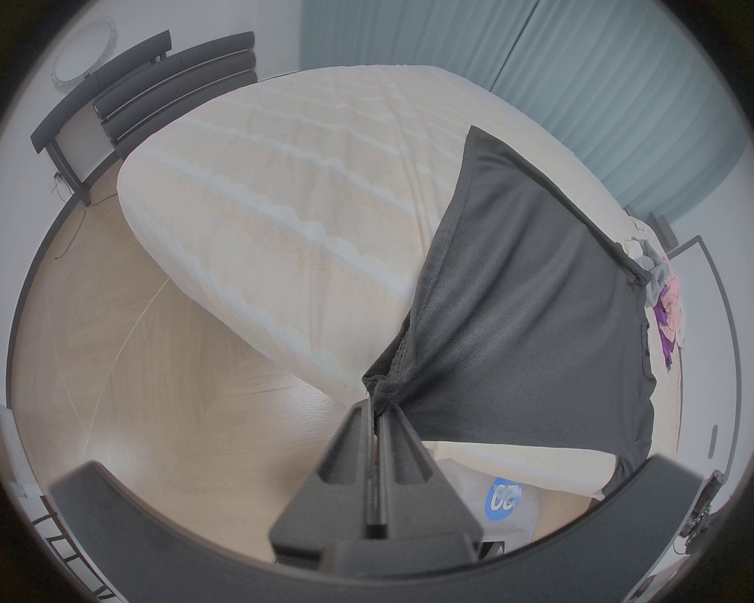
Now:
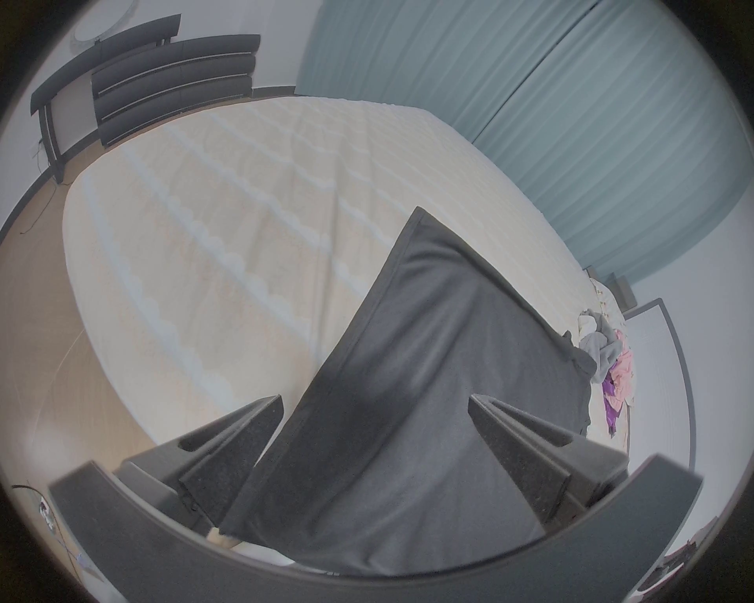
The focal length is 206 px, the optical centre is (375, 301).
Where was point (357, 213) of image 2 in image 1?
[419, 138]
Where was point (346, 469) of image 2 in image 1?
[476, 323]
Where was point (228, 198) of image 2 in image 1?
[308, 132]
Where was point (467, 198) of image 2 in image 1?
[503, 132]
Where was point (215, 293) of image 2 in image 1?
[323, 188]
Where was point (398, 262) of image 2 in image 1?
[466, 169]
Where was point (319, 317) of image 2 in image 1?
[418, 202]
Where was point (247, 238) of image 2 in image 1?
[337, 153]
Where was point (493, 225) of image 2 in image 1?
[532, 154]
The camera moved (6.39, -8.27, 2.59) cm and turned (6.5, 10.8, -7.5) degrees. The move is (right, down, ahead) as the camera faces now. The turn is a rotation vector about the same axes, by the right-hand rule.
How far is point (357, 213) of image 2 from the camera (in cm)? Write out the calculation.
In image 1: (419, 138)
Lens distortion: too large to triangulate
Depth ≈ 24.3 cm
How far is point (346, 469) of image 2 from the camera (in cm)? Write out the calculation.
In image 1: (476, 323)
Lens distortion: too large to triangulate
Depth ≈ 12.4 cm
